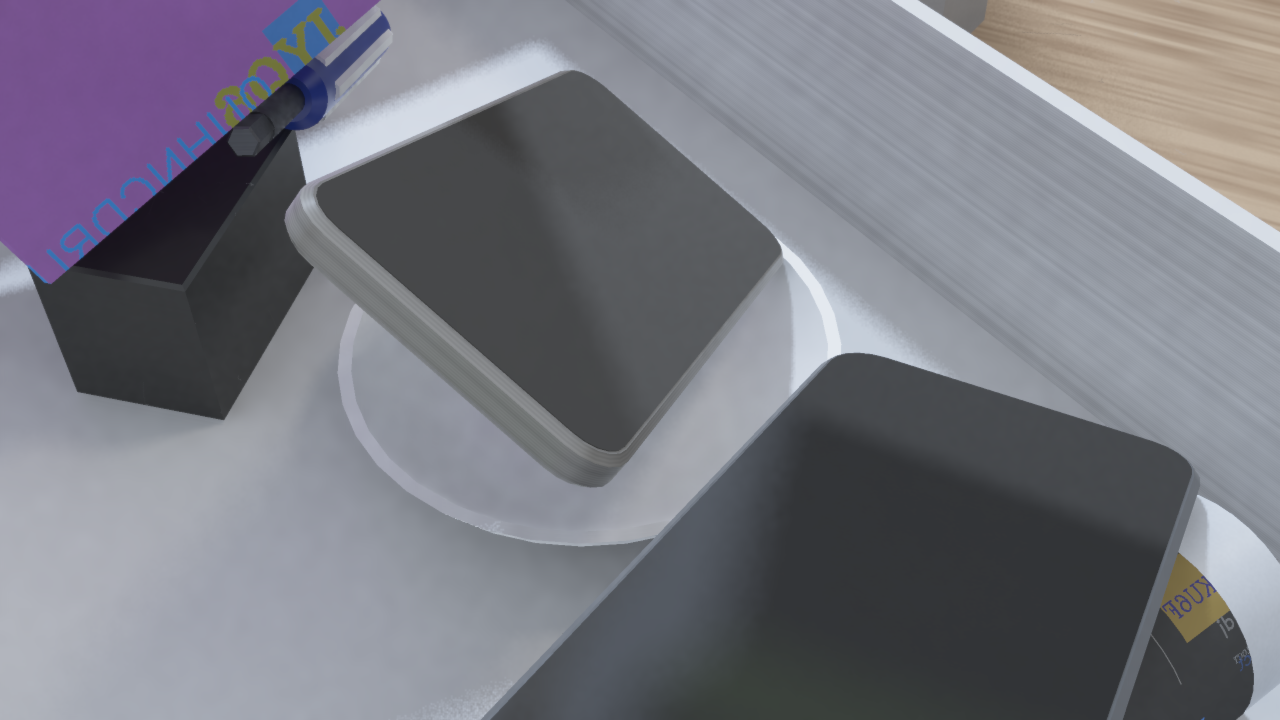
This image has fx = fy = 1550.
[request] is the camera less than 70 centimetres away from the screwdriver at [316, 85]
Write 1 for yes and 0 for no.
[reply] 1
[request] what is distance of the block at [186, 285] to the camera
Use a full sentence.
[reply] The block at [186, 285] has a depth from the camera of 33.7 centimetres.
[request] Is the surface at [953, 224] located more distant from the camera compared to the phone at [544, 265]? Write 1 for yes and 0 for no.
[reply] 1
